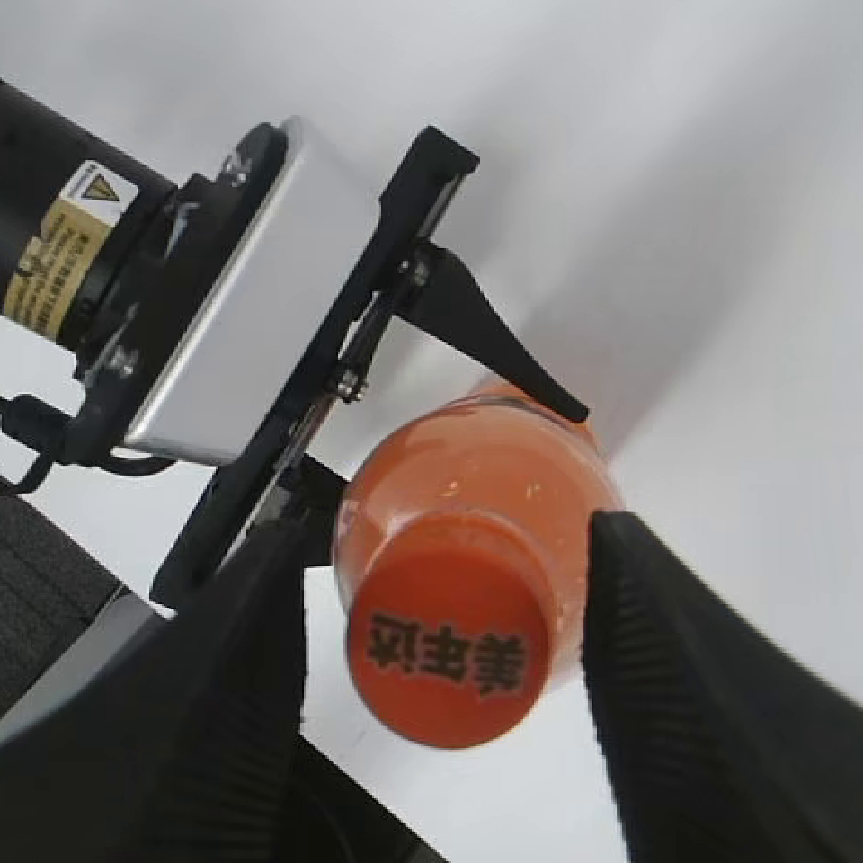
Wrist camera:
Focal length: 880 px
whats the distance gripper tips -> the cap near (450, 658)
0.010 m

